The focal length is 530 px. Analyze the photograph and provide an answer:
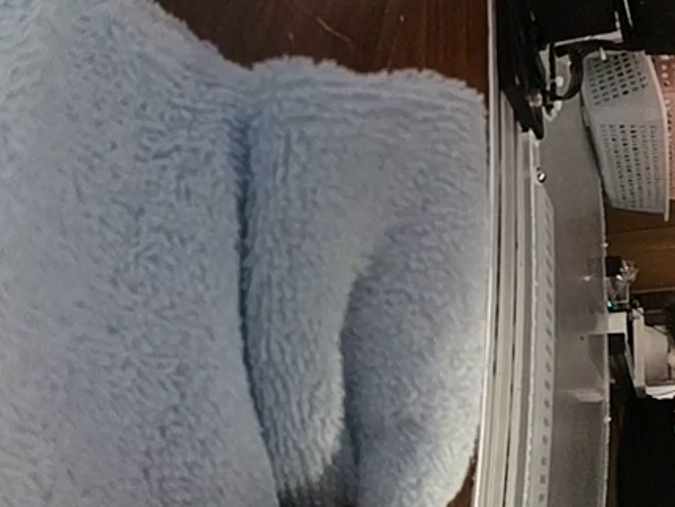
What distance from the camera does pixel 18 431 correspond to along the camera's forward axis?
53 millimetres

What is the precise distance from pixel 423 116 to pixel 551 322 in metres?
0.267

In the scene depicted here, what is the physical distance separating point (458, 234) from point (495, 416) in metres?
0.156

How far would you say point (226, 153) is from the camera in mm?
85

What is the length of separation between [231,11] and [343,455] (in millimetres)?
88

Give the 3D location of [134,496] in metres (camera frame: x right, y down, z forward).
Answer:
(-0.028, 0.033, 0.064)

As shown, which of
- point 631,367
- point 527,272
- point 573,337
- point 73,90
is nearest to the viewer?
point 73,90

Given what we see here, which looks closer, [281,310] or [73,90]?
[73,90]

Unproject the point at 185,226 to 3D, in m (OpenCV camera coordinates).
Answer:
(-0.023, -0.004, 0.078)

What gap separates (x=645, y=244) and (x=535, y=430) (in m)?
2.405

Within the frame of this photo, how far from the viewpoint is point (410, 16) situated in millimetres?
181

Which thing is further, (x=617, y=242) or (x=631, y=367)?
(x=617, y=242)

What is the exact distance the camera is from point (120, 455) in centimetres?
6.4

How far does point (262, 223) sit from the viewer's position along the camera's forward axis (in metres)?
0.085

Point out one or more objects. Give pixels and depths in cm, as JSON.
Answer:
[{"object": "blue towel", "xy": [103, 259], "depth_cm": 6.6}]

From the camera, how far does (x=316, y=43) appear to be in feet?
0.418

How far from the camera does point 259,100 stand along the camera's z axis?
8.8 centimetres

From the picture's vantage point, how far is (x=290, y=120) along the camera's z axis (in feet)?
0.281
